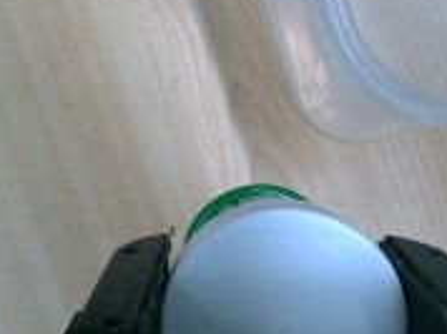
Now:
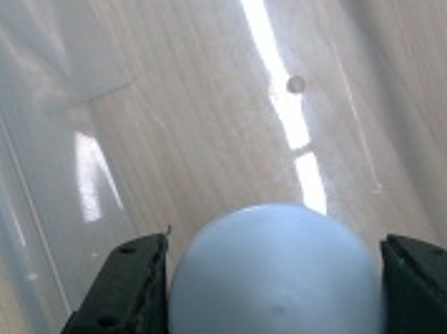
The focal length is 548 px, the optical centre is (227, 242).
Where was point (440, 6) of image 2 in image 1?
out of view
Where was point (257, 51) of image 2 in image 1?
out of view
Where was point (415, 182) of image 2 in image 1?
out of view
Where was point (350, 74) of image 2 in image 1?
out of view
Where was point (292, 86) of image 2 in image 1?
out of view
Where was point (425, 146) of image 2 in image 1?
out of view
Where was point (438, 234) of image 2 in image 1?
out of view
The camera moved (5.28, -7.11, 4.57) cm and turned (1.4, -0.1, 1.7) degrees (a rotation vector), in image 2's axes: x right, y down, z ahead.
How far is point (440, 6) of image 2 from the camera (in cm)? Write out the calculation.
Match in image 1: out of view, so can't triangulate
Depth by eye ≈ 18.6 cm
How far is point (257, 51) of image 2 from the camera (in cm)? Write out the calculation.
Match in image 1: out of view, so can't triangulate
Depth by eye ≈ 18.5 cm
